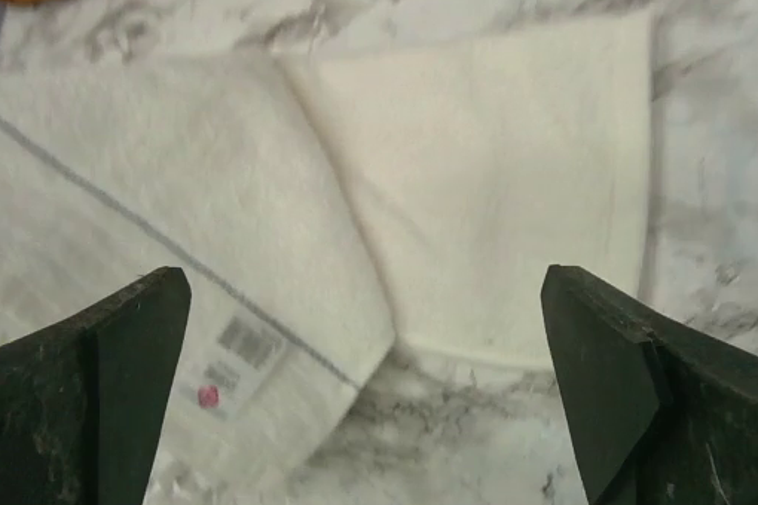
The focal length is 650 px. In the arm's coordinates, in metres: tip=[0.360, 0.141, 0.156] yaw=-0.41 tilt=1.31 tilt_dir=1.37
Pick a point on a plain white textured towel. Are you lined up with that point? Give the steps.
Plain white textured towel: at (366, 190)
Going straight down, the gripper lands at: (584, 344)
Error right in the image ~ -0.107 m
Error up in the image ~ 0.089 m
Image right, in the arm's axes = (cos(yaw), sin(yaw)) = (cos(-0.41), sin(-0.41)) = (0.917, -0.399)
Image up, in the arm's axes = (-sin(yaw), cos(yaw)) = (0.399, 0.917)
Move = error right * image right + error up * image up = -0.107 * (0.917, -0.399) + 0.089 * (0.399, 0.917) = (-0.063, 0.124) m
New position = tip + move = (0.360, 0.141) + (-0.063, 0.124) = (0.297, 0.265) m
Distance to move = sqrt((-0.063)**2 + 0.124**2) = 0.139 m
Lined up (within 0.02 m)? 0.139 >= 0.02, so no
